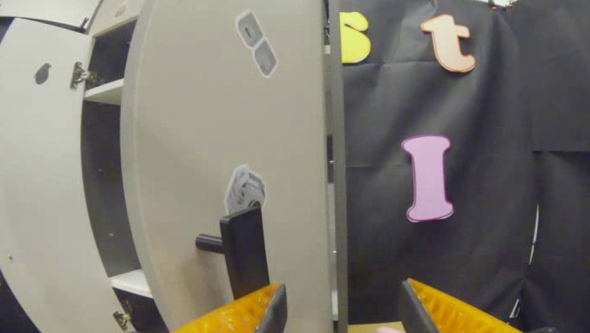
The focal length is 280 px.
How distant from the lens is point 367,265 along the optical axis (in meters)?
0.887

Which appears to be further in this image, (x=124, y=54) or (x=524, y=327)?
(x=524, y=327)

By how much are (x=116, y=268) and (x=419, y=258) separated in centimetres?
94.5

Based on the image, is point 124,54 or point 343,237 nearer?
point 343,237

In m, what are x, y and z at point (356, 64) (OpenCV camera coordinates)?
(0.205, -0.410, 0.878)

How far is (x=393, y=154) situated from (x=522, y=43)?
2.512ft

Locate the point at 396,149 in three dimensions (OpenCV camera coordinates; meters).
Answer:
(0.334, -0.067, 0.854)

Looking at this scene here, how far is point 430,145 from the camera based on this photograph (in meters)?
0.824

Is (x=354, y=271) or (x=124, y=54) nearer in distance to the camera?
(x=124, y=54)

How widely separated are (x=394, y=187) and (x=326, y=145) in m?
0.623

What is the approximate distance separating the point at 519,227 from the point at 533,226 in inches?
2.94

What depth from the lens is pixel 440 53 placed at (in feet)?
2.634

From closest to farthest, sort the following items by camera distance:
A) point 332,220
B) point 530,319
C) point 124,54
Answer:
1. point 332,220
2. point 124,54
3. point 530,319

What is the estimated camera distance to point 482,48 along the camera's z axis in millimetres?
761

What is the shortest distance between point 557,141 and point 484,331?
0.992 m

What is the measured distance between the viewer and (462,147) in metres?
0.798

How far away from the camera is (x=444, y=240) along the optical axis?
0.823m

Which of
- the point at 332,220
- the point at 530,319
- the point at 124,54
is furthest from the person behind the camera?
the point at 530,319

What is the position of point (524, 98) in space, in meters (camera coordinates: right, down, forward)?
(0.845, -0.314, 0.723)

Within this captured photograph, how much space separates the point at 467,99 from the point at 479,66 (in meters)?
0.168

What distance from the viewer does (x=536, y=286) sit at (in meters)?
0.653

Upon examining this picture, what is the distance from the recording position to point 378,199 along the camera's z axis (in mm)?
872

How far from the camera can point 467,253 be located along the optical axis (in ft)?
2.634
